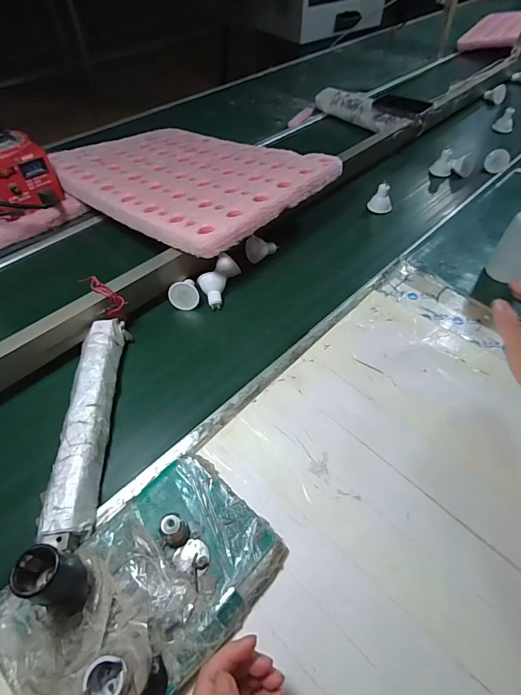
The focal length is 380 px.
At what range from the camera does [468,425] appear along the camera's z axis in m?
0.477

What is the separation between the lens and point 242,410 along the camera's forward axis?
0.493 m

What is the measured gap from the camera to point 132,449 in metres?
0.474

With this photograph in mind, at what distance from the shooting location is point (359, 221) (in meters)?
0.788

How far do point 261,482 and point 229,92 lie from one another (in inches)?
51.13

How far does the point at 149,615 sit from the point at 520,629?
0.341m

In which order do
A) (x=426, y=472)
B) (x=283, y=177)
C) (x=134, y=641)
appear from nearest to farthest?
1. (x=134, y=641)
2. (x=426, y=472)
3. (x=283, y=177)

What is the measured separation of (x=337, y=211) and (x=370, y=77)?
3.111 ft

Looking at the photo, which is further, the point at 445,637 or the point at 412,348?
the point at 412,348

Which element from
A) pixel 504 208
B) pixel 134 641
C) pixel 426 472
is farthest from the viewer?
pixel 504 208

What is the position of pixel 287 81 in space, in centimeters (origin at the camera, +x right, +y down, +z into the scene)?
(9.5, -93.6, 132.0)

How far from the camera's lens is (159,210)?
63.2 centimetres

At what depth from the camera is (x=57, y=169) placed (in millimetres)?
772

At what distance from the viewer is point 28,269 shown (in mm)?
848

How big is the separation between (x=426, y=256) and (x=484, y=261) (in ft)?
0.323

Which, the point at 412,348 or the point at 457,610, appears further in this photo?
the point at 412,348

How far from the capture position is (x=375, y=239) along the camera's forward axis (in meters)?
0.740

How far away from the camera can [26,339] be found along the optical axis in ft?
1.637

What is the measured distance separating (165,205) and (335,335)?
363 millimetres

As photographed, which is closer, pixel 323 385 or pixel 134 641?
pixel 134 641

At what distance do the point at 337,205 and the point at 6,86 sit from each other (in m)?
2.053

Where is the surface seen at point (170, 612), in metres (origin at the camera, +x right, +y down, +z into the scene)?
(-0.081, 0.238, 0.338)

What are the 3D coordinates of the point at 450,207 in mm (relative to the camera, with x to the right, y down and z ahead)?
(407, -301, 804)
